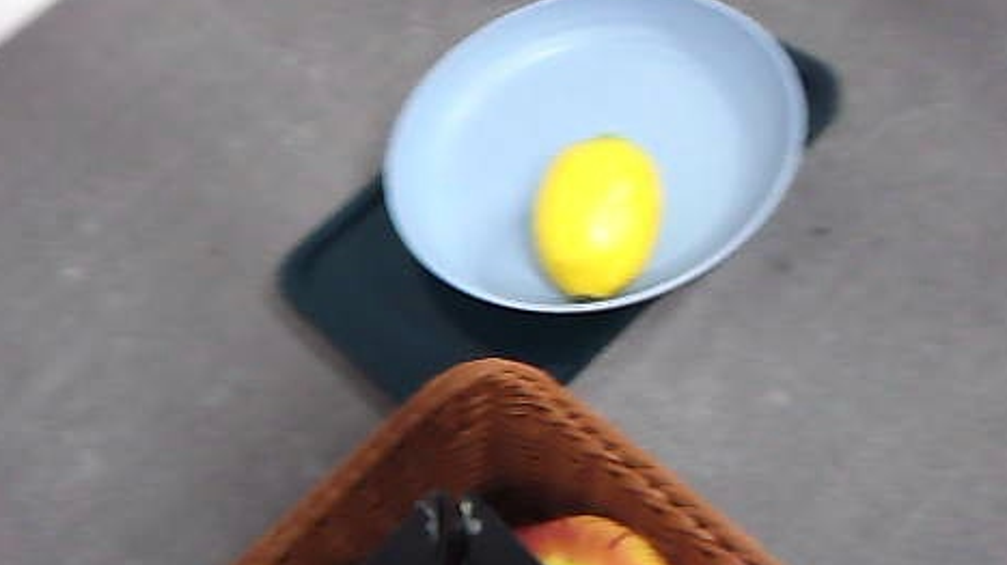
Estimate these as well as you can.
If the image is split into two equal columns numbered 0 and 1 from the right, which holds the light-blue plate at (673, 70), column 0 or column 1? column 0
Comparing the light-blue plate at (673, 70) with the lemon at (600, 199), is it an error to call the light-blue plate at (673, 70) the smaller one? yes
